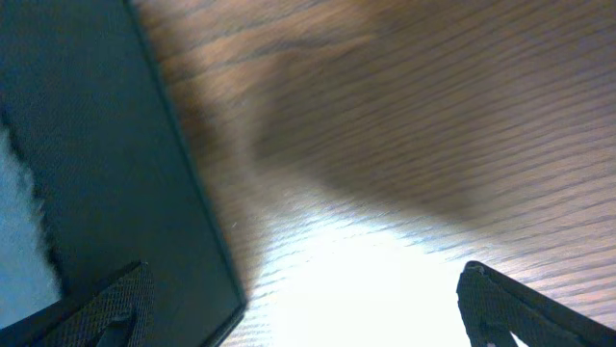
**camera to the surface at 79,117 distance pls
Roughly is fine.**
~115 mm

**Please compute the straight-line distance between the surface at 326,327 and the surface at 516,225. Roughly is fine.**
~98 mm

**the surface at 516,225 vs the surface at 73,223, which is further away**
the surface at 516,225

